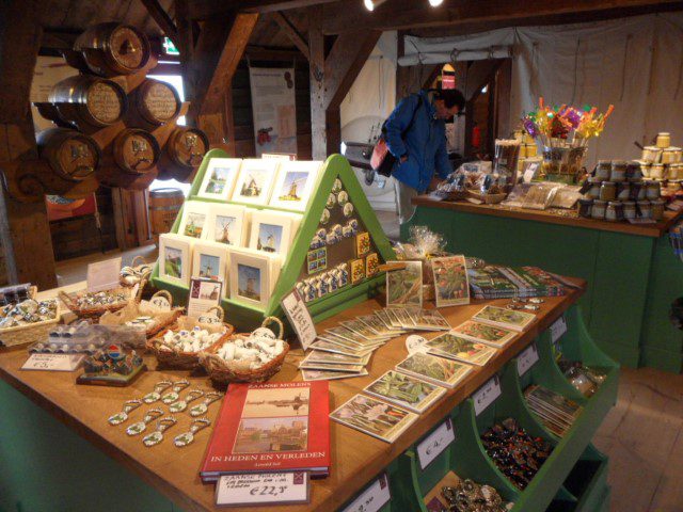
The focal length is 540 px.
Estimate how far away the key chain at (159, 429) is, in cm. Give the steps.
Edge pixels: (173, 416), (145, 446)
Actual span: about 10.2 cm
Apparent span = sqrt((173 - 145)^2 + (446 - 416)^2) = 41 px
Depth = focal length * actual span / apparent span = 540 * 10.2 / 41 = 134.3 cm
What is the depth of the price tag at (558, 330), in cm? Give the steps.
Edge pixels: (564, 316), (553, 343)
Actual span: about 12.6 cm
Apparent span = sqrt((564 - 553)^2 + (343 - 316)^2) = 29 px
Depth = focal length * actual span / apparent span = 540 * 12.6 / 29 = 234.6 cm
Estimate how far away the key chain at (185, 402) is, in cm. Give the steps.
Edge pixels: (170, 412), (202, 390)
Actual span: about 10.7 cm
Apparent span = sqrt((202 - 170)^2 + (412 - 390)^2) = 39 px
Depth = focal length * actual span / apparent span = 540 * 10.7 / 39 = 148.2 cm
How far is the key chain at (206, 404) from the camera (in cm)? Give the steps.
Edge pixels: (192, 416), (219, 392)
Actual span: about 9.9 cm
Apparent span = sqrt((219 - 192)^2 + (416 - 392)^2) = 36 px
Depth = focal length * actual span / apparent span = 540 * 9.9 / 36 = 148.5 cm
